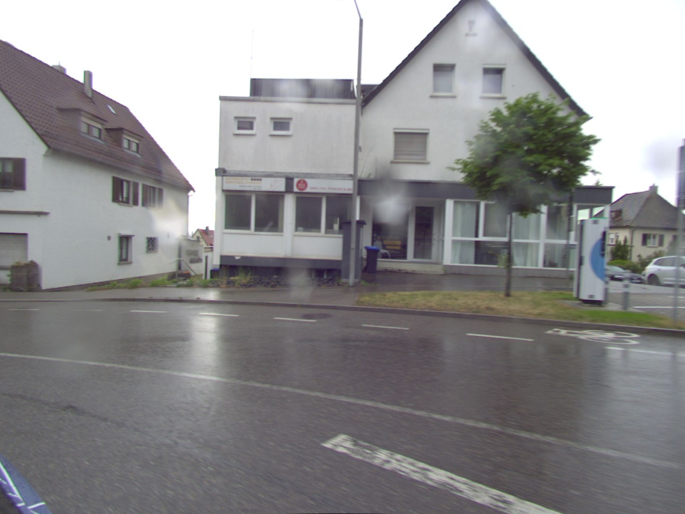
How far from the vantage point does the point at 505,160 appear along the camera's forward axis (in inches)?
366

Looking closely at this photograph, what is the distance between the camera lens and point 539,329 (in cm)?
763

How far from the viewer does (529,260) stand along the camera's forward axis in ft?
52.5

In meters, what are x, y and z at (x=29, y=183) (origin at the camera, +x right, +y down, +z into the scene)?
(-13.02, -2.95, 17.70)

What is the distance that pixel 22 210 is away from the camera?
58.4 ft

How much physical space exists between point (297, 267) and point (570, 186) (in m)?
9.74

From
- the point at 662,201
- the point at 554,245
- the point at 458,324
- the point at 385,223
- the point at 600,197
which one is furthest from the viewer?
the point at 662,201

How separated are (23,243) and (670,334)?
861 inches

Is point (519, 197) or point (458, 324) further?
point (519, 197)

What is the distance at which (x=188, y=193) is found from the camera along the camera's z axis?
102 feet

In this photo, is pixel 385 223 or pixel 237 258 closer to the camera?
pixel 237 258

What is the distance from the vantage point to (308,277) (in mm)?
16555

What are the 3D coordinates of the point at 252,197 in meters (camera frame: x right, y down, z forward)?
(-3.47, -2.21, 16.39)

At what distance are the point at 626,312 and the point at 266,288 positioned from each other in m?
9.66

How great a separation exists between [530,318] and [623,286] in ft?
7.58

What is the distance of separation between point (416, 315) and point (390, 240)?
911 centimetres

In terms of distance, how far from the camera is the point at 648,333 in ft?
22.8

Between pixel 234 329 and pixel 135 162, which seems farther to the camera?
pixel 135 162

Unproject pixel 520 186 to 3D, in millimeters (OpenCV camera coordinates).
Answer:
(3789, -1462, 9120)

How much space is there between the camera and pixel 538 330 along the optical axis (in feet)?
24.7

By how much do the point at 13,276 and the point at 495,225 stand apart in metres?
20.7

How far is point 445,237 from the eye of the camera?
627 inches

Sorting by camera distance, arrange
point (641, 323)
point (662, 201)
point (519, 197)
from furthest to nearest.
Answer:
point (662, 201), point (519, 197), point (641, 323)
